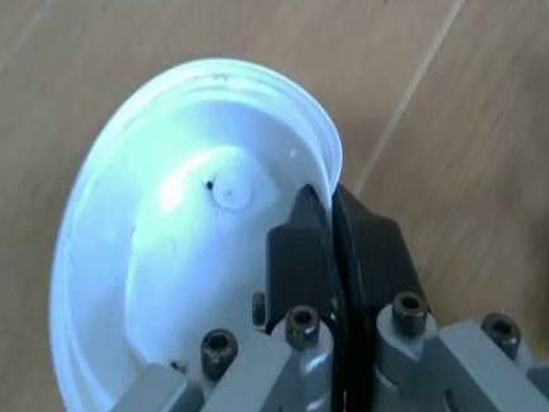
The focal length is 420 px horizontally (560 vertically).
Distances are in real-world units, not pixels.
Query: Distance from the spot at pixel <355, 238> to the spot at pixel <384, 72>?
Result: Approx. 7.7 cm
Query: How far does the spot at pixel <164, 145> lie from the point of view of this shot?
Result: Approx. 13.4 cm
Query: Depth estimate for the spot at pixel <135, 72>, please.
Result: Approx. 18.3 cm
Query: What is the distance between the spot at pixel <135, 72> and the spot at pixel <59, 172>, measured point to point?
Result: Approx. 4.5 cm
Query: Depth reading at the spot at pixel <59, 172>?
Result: Approx. 17.5 cm
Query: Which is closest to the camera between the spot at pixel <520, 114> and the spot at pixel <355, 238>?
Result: The spot at pixel <355, 238>
